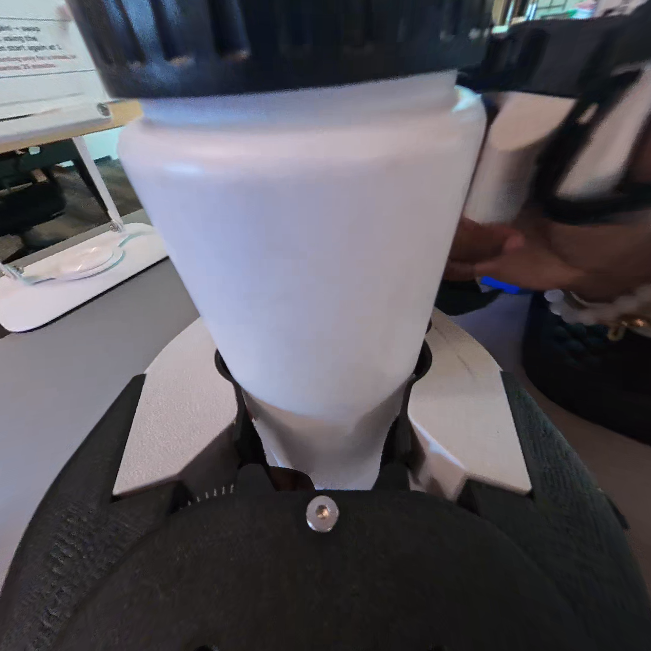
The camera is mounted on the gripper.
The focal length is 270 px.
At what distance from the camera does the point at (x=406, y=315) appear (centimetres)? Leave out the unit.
6.2
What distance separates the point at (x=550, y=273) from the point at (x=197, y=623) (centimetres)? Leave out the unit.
20.1
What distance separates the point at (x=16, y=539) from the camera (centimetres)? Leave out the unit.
16.2
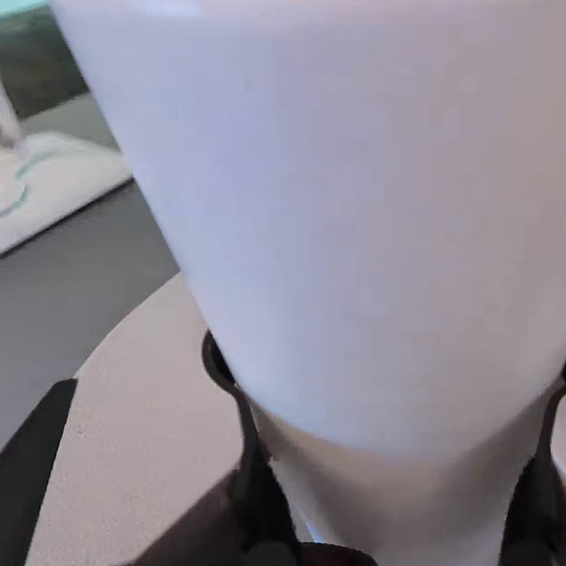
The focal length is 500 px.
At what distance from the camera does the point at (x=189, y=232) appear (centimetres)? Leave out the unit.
6.5
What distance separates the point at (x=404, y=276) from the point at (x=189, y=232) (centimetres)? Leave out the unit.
2.7
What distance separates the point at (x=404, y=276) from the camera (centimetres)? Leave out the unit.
5.5
